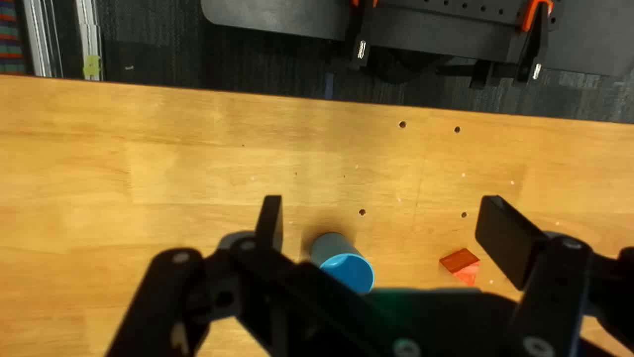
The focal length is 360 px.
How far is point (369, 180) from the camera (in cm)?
51.4
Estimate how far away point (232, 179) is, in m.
0.482
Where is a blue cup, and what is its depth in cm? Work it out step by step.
Pixel: (350, 271)
Opposite edges: (316, 240), (373, 285)
Size in the image = sqrt((373 - 316)^2 + (285 - 240)^2) = 73 px
Actual size ≈ 10.0 cm
Distance from the camera = focal length * actual size / size in the image = 360 * 10.0 / 73 = 49.3 cm
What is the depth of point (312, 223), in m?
0.516
